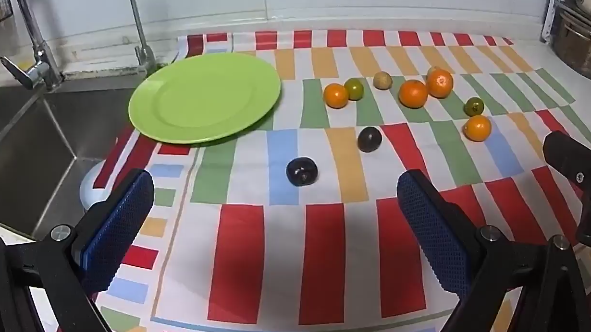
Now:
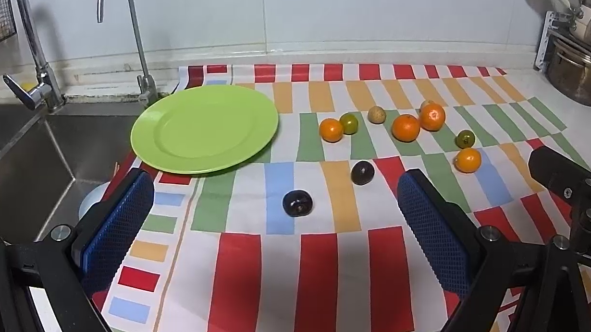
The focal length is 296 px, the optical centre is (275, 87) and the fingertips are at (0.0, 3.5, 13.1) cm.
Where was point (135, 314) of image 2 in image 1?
[133, 294]
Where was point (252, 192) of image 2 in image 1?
[254, 161]
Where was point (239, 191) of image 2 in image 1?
[240, 161]
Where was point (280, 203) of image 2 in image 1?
[283, 171]
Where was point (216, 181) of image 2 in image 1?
[217, 151]
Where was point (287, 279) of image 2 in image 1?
[292, 254]
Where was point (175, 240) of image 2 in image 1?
[174, 213]
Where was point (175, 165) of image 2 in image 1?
[174, 135]
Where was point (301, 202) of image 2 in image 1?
[306, 170]
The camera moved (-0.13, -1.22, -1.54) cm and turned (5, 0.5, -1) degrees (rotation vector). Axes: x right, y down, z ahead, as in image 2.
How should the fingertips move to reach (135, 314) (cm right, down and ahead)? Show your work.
Same point in image 1: (133, 294)
Lens distortion: too large to triangulate
Depth ≈ 18.0 cm
Right of the camera ≈ -12.3 cm
Down from the camera ≈ 20.0 cm
From the fingertips = (right, down, depth) − fingertips = (-12.3, 20.0, 18.0) − (0.0, 3.5, 13.1) = (-12.3, 16.5, 4.9) cm
Would closing now pinch that exact spot? no
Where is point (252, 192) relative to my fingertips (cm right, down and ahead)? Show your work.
Same point in image 1: (254, 161)
Lens distortion: small
Without the rotation = (254, 161) rotated by (-5, -0.5, 1) degrees = (249, 189)
Disparity in x = 249 − 252 = -3 px, too small to triangulate
Depth ≈ 32.1 cm
Right of the camera ≈ -2.5 cm
Down from the camera ≈ 12.0 cm
From the fingertips = (right, down, depth) − fingertips = (-2.5, 12.0, 32.1) − (0.0, 3.5, 13.1) = (-2.5, 8.5, 19.0) cm
Would closing now pinch that exact spot? no
